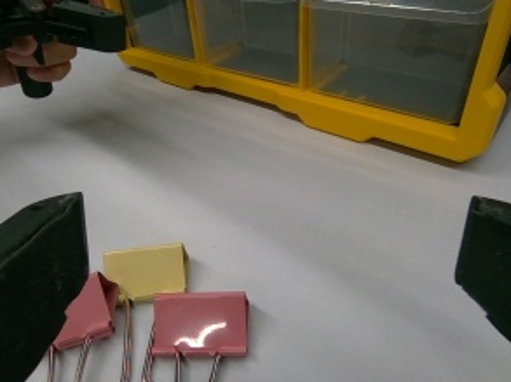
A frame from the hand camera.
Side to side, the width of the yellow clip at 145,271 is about 2.6 cm.
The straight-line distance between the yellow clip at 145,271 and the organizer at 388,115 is 18.9 cm.
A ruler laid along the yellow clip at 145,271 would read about 4.0 cm.
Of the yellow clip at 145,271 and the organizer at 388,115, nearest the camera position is the yellow clip.
